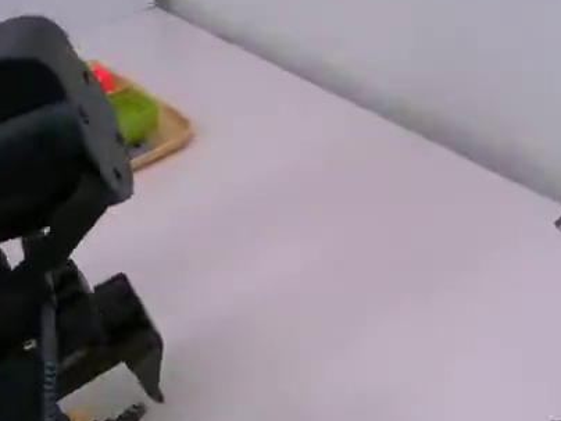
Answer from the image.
[request] How much distance separates the camera from the spot at (189,195)?
[reply] Close to 51.7 centimetres.
[request] Which is closer to where the photo was taken from, the spot at (270,150) or the spot at (499,302)?
[reply] The spot at (499,302), it seems.
[request] Please tell me the depth of the spot at (446,353) as seen from the camera.
[reply] 36.1 centimetres from the camera.
[request] in the picture how much farther away the spot at (327,54) is than the spot at (432,417)
[reply] Approximately 35.2 centimetres.
[request] Quick one: depth of the spot at (507,31)?
[reply] 47.9 centimetres from the camera.
